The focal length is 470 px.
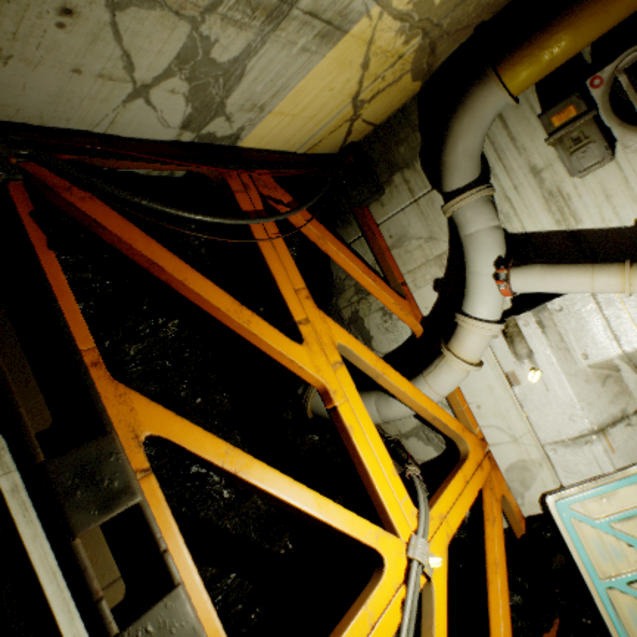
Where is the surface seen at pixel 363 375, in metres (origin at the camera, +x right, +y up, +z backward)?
(0.74, -0.91, -7.61)

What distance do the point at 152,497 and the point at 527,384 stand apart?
4.45 m

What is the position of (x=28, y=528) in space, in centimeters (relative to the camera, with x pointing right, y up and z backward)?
(-199, -145, -335)

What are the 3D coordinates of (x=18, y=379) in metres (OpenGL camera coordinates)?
(-1.85, -0.38, -2.98)

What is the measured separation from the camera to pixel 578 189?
526cm

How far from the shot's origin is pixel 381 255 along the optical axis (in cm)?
673

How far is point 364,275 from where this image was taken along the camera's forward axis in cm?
608

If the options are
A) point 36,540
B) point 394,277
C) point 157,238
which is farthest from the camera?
point 394,277

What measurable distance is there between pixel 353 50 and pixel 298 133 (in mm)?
1312

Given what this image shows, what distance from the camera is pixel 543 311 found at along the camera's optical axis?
17.9 ft

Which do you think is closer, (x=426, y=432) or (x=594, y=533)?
(x=594, y=533)

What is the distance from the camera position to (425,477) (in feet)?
23.0

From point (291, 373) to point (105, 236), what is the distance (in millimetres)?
3530

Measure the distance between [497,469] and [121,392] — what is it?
207 inches

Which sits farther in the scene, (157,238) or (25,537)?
(157,238)

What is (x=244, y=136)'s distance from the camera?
5114 millimetres

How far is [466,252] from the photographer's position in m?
5.54

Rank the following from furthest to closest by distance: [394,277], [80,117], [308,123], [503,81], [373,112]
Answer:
[394,277] → [373,112] → [308,123] → [503,81] → [80,117]

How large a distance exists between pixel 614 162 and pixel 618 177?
17 cm

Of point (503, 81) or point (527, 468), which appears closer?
point (503, 81)

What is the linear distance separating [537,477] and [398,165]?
463 centimetres

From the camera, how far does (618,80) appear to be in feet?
14.7

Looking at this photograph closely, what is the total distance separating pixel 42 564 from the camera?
331cm
